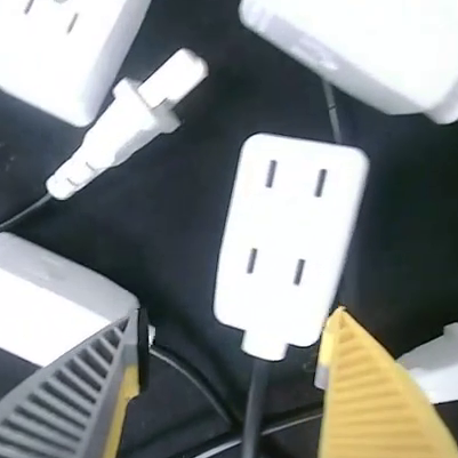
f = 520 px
Q1. If you number the objects in this photo along a horizontal line so that the plug gets a larger number than the two-socket outlet, do you start counting from the left or right?
1. right
2. left
A1. 1

Q2. Sweeping across the image from its left edge, which of the plug or the two-socket outlet would the gripper draw level with first?
1. the two-socket outlet
2. the plug
A2. 2

